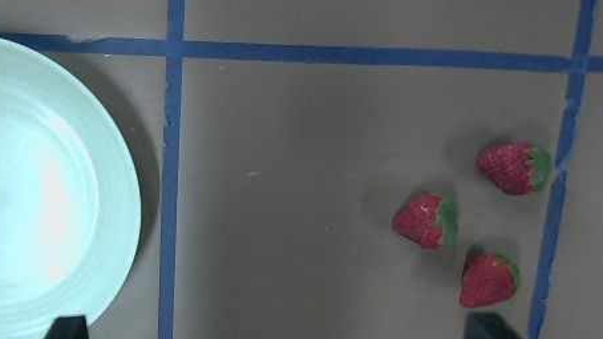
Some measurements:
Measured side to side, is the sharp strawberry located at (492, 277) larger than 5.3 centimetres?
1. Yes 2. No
2.
